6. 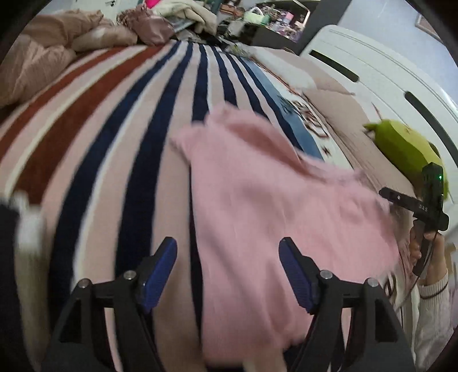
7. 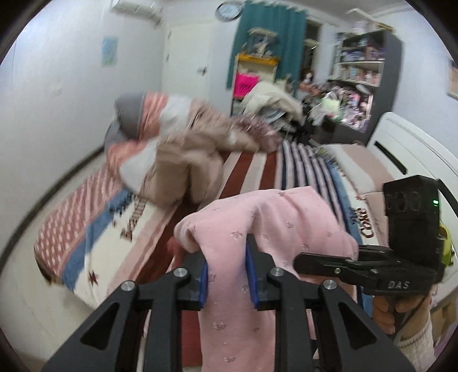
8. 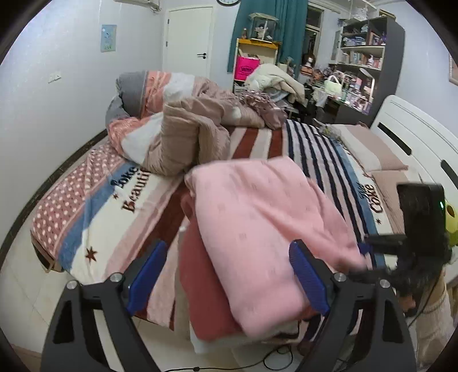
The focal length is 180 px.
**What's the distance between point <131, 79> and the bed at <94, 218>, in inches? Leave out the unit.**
29.5

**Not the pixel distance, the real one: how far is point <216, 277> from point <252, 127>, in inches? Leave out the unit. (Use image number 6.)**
7.5

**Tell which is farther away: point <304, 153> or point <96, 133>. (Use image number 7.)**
point <96, 133>

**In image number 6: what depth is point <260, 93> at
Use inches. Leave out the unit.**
18.5

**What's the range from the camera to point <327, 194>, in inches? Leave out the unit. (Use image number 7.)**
34.1

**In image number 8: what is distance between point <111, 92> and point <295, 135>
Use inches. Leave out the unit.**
89.2

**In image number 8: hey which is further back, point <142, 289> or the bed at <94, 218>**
bed at <94, 218>

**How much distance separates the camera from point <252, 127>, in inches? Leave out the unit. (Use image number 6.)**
8.9

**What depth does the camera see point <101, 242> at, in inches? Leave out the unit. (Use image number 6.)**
4.7

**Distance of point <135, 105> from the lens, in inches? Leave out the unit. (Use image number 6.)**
9.7

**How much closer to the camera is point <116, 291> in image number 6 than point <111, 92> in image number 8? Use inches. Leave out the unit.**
61.9

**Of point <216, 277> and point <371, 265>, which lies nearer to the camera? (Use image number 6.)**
point <216, 277>

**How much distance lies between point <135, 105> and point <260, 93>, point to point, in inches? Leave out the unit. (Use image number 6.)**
14.8

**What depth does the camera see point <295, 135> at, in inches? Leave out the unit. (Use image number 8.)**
42.0

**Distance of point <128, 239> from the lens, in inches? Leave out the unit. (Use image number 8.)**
16.2

